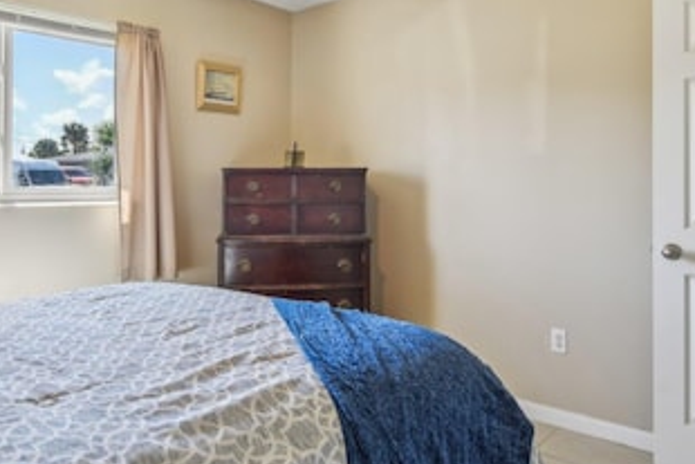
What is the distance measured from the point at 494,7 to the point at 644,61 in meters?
0.80

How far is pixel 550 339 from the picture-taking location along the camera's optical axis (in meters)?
3.24

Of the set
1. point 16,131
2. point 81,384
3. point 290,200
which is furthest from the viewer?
point 290,200

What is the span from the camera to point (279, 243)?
3.31 metres

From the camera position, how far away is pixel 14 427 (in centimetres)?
101

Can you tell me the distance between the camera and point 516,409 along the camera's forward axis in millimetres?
1662

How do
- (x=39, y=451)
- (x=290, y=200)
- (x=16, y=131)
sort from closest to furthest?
(x=39, y=451), (x=16, y=131), (x=290, y=200)

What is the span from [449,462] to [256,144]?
2.90m

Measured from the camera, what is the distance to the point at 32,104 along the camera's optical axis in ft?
9.32

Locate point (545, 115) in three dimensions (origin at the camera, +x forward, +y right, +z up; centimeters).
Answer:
(317, 98, 61)

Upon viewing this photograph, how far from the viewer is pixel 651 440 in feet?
9.77

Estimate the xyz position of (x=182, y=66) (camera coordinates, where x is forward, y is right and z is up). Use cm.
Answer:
(343, -100, 100)

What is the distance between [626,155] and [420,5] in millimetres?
1414

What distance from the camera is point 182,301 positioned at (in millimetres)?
1973

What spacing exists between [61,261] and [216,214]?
3.37 feet

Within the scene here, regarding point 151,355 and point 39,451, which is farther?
point 151,355

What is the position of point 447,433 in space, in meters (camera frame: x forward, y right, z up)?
(1.43, 0.21, -0.45)

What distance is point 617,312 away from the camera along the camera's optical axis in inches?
120

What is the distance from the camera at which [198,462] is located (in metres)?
0.99

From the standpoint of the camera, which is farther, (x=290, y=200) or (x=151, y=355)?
(x=290, y=200)

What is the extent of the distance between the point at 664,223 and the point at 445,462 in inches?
72.0

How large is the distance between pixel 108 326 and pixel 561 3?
8.67 ft

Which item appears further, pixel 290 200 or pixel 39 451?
pixel 290 200
